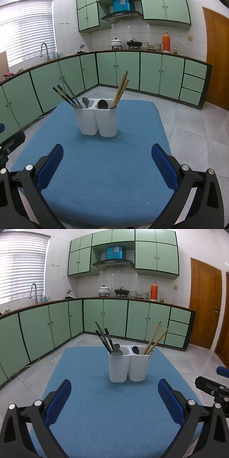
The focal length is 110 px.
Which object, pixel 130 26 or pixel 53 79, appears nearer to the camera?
pixel 53 79

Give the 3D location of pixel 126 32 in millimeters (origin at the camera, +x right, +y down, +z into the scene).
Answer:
(284, -1739, 1828)

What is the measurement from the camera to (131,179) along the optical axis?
255 mm

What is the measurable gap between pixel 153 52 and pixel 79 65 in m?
1.259

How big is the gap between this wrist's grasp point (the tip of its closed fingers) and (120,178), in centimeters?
19.2

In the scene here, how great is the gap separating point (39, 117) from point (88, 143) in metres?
1.419

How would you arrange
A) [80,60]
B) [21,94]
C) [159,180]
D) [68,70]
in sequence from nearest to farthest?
[159,180] → [21,94] → [68,70] → [80,60]

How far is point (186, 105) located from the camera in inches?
59.54

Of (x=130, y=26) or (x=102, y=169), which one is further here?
(x=130, y=26)

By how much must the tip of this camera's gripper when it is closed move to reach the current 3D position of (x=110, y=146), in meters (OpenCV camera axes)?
(-0.005, 0.071, 0.227)

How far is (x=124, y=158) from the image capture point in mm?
316

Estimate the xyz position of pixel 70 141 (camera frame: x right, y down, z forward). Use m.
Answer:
(-0.166, 0.103, 0.374)

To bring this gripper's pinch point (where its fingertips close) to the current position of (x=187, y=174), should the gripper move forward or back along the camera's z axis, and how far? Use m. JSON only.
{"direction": "back", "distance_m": 0.071}

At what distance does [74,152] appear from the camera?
336mm

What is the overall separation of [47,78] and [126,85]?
1.453 metres

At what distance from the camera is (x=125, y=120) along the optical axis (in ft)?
1.546

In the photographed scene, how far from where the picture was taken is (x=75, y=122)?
47.0 centimetres

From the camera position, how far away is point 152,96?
1.802 meters

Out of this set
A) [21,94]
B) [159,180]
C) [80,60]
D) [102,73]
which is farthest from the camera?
[102,73]

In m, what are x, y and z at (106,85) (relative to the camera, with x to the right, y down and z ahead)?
(-0.159, -0.619, 2.255)

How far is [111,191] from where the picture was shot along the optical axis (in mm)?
229

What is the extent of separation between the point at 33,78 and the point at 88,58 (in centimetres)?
111.1

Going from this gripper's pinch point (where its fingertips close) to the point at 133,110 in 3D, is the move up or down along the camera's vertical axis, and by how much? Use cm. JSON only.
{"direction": "up", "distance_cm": 5.9}

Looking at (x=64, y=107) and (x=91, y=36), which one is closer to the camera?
(x=64, y=107)

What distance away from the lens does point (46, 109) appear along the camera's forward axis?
141.1cm

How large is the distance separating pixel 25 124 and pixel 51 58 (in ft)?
4.307

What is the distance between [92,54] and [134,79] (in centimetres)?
96.6
